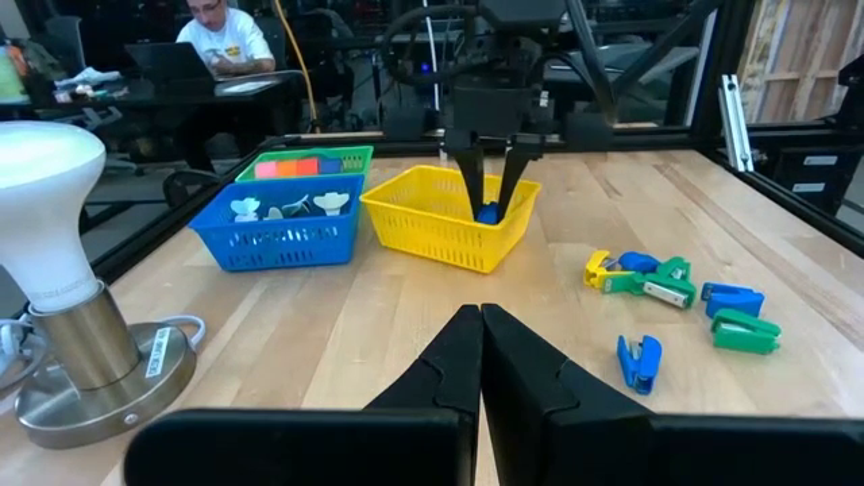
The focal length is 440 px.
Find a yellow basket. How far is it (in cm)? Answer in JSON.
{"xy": [424, 215], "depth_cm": 39.9}
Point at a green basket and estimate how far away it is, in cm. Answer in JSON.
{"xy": [355, 155], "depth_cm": 58.6}
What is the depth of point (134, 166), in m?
3.833
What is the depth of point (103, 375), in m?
0.269
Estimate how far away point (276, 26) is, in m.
2.354
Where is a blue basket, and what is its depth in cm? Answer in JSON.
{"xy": [307, 240], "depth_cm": 40.9}
